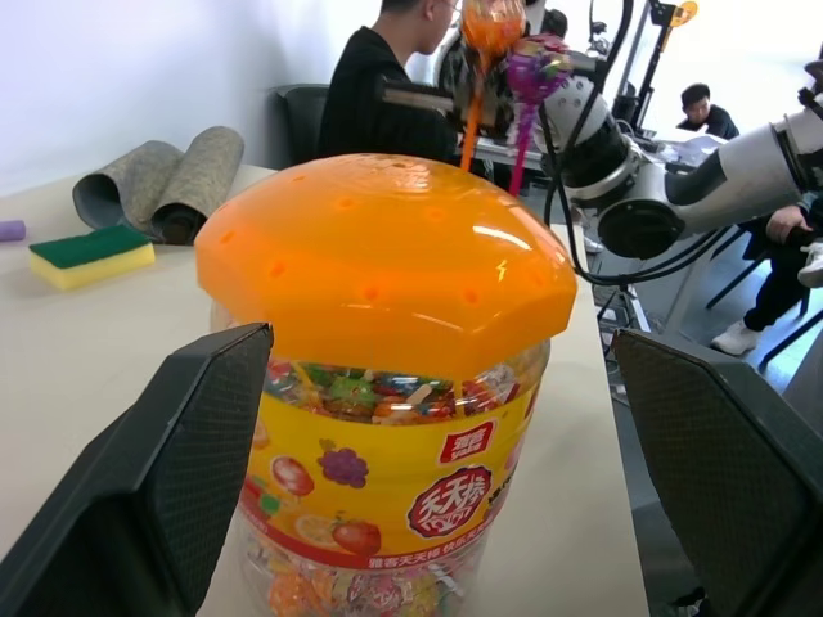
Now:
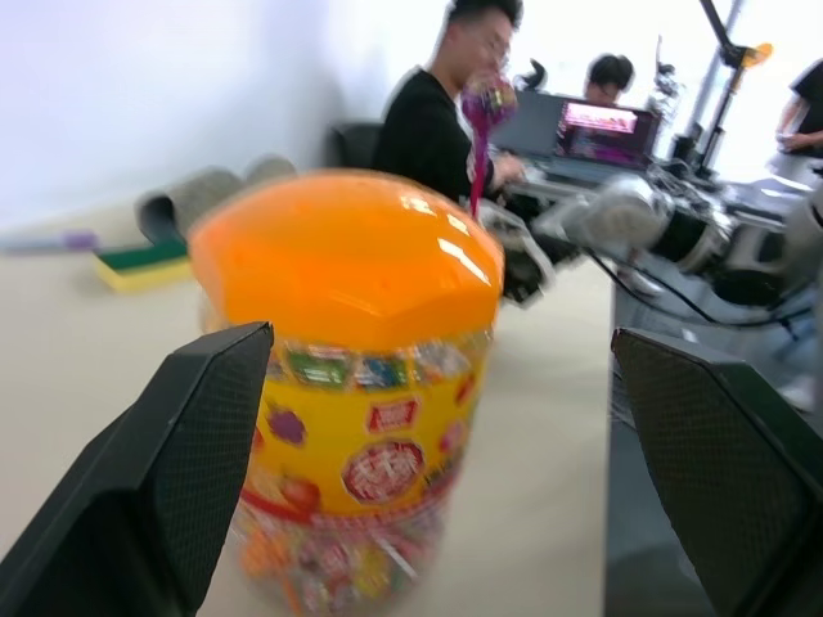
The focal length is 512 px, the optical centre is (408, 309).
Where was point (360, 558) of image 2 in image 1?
[413, 590]
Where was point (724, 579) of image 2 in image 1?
on the gripper
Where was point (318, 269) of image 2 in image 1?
[384, 281]
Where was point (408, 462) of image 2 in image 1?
[476, 486]
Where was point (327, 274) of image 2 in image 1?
[397, 287]
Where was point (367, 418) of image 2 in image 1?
[440, 449]
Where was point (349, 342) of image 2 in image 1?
[430, 368]
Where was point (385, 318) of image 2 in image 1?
[471, 336]
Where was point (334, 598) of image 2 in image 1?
out of view
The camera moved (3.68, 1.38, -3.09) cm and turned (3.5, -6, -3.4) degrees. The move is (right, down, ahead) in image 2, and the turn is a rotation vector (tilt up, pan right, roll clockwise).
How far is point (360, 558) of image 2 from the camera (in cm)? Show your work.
In image 1: (413, 590)
Lens distortion: small
Corrected for the turn = (413, 590) rotated by (-3.5, 6, 3.4) degrees = (450, 635)
Parallax in x = 450 − 360 = 90 px
Pixels from centre = 450 − 408 = 42 px
Depth = (focal length × move right − pixels from centre × move ahead) ÷ parallax = (512 × 3.68 − 42 × (-3.09)) ÷ 90 = (1884.16 − (-129.78)) ÷ 90 = 2013.94 ÷ 90 = 22.4 cm
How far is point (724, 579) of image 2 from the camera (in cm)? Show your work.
In image 1: it moves with the camera, so can't triangulate
Depth by eye ≈ 6.9 cm
